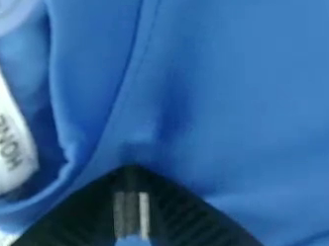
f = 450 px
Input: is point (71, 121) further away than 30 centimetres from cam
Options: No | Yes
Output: No
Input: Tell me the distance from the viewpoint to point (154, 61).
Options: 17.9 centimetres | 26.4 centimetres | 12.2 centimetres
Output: 12.2 centimetres
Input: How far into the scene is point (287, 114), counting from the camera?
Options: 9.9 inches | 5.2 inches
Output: 5.2 inches
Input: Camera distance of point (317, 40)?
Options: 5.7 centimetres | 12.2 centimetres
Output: 12.2 centimetres
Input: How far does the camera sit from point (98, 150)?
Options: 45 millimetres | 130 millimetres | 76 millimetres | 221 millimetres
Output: 130 millimetres
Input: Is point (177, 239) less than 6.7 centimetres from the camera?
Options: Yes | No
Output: No
